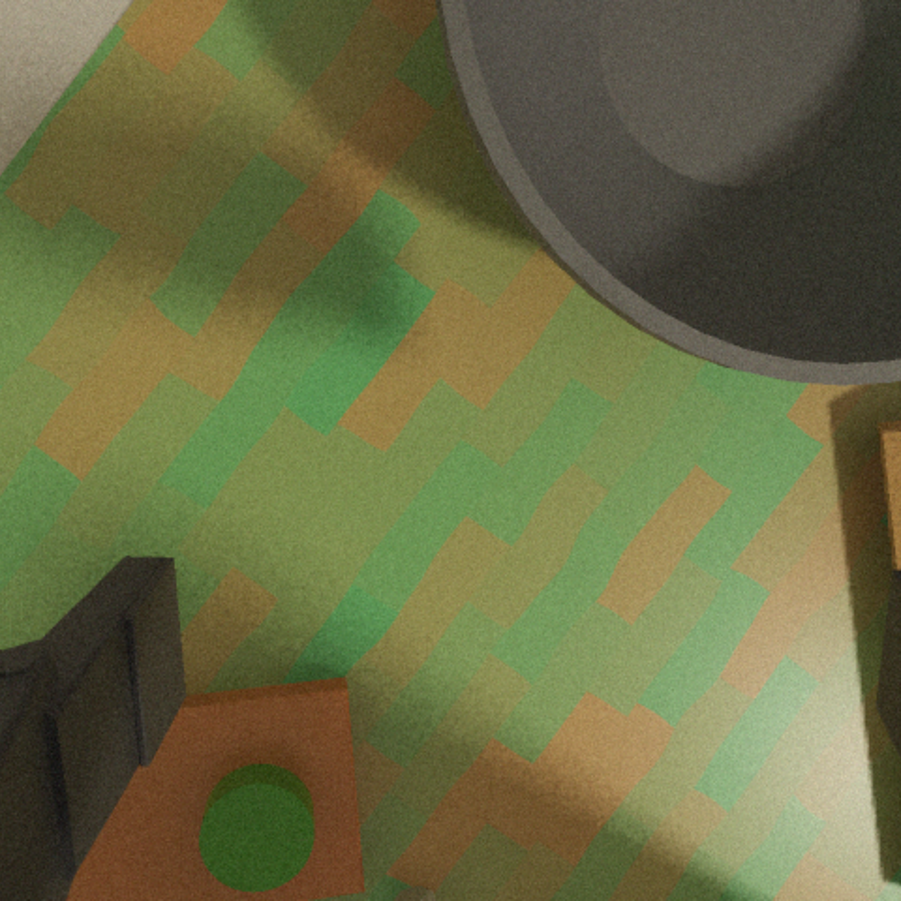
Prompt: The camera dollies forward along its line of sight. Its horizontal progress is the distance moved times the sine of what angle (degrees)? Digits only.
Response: 9

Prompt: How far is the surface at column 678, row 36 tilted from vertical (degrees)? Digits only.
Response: 90

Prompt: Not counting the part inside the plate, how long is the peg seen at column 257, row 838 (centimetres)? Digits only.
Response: 1

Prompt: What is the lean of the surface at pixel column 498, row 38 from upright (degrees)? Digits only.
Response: 38

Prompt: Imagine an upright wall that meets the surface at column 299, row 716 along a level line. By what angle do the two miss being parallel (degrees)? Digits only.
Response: 90

